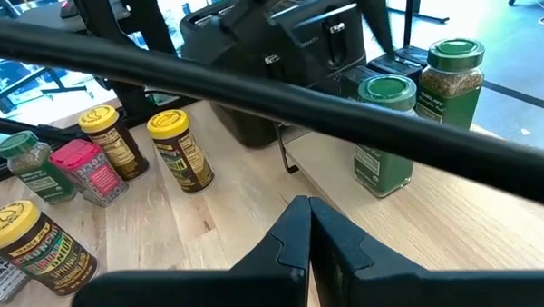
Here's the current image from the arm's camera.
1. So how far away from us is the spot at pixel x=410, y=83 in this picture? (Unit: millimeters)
232 millimeters.
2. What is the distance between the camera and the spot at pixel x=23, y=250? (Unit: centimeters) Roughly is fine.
Roughly 27 centimeters.
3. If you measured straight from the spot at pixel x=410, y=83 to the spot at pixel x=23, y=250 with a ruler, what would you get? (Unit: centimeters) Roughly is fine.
Straight line: 37 centimeters.
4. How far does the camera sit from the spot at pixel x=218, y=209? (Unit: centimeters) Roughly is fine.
Around 38 centimeters.
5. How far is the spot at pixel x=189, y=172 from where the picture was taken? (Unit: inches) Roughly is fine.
Its depth is about 15 inches.
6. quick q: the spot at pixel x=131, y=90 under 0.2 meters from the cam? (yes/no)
No.
